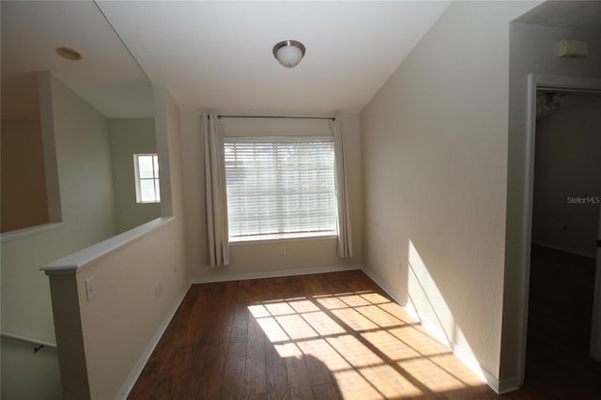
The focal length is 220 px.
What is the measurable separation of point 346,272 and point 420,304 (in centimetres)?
128

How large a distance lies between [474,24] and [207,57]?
6.83 feet

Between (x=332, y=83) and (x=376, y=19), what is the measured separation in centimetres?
81

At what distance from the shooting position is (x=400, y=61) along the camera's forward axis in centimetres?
221

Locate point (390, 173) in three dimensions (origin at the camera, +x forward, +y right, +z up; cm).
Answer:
(256, 104, 31)

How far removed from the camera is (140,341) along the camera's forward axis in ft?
5.55

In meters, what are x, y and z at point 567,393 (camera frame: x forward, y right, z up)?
(1.37, 1.65, -1.20)

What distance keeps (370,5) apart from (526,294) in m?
2.21

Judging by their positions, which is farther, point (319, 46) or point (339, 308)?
point (339, 308)

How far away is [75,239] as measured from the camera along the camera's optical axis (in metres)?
2.65

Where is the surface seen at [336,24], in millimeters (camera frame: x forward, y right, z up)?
(1734, 284, 1374)

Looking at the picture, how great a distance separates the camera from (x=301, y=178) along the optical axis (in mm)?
3256

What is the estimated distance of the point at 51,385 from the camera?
6.44 ft

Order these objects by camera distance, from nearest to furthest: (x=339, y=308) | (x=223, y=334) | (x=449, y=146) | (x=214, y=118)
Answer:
(x=449, y=146) → (x=223, y=334) → (x=339, y=308) → (x=214, y=118)

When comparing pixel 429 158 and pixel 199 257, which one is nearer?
pixel 429 158

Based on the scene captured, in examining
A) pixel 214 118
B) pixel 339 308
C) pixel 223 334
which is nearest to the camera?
pixel 223 334

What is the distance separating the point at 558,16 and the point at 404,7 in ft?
2.88

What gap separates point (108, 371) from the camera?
1.31m

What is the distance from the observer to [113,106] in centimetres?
319

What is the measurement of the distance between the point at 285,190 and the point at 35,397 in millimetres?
3064

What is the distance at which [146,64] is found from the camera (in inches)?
80.5

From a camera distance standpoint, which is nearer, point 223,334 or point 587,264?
point 223,334

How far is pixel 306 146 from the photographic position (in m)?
3.22
